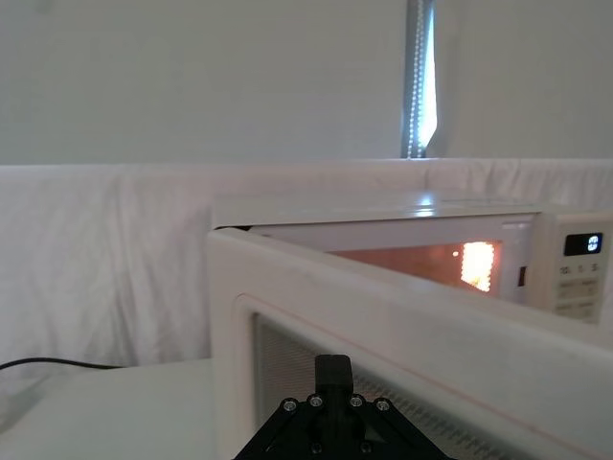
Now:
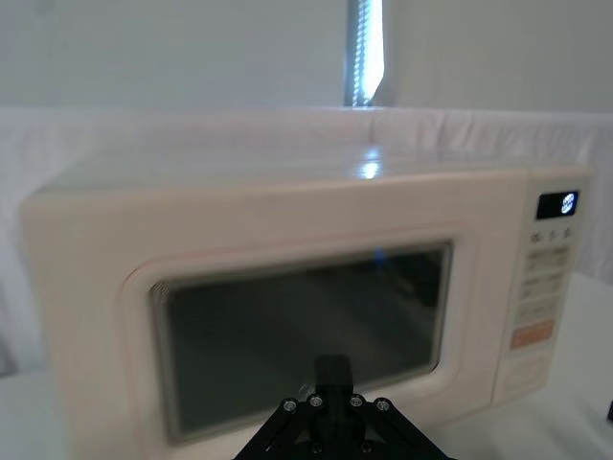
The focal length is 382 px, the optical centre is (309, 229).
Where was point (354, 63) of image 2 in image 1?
[410, 118]
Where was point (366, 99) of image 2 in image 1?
[420, 147]
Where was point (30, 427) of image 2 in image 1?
[163, 403]
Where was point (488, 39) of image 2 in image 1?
[535, 92]
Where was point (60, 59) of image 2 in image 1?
[176, 123]
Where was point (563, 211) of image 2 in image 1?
[589, 249]
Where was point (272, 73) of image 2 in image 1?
[339, 128]
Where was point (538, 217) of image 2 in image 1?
[566, 253]
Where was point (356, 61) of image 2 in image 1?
[412, 116]
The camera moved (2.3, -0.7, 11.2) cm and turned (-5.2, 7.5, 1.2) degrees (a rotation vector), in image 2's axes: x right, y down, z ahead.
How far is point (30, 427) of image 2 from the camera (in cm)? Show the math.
Match in image 1: (163, 403)
Lens distortion: small
Corrected for the turn = (163, 403) rotated by (5.2, -7.5, -1.2) degrees = (113, 375)
Shift in x = 113 - 30 = 83 px
Pixels from centre = 113 - 309 = -196 px
Depth = (focal length · move right - pixels from centre · move ahead) / shift = (382 · 2.3 - (-196) · 11.2) / 83 = (878.6 - (-2195.2)) / 83 = 3073.8 / 83 = 37.0 cm
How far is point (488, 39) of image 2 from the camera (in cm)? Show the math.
Match in image 1: (535, 92)
Lens distortion: small
Corrected for the turn = (535, 92) rotated by (5.2, -7.5, -1.2) degrees = (476, 58)
Shift in y = 58 - 39 = 19 px
Pixels from centre = 58 - 229 = -171 px
Depth = (focal length · move down - pixels from centre · move ahead) / shift = (382 · (-0.7) - (-171) · 11.2) / 19 = (-267.4 - (-1915.2)) / 19 = 1647.8 / 19 = 86.7 cm
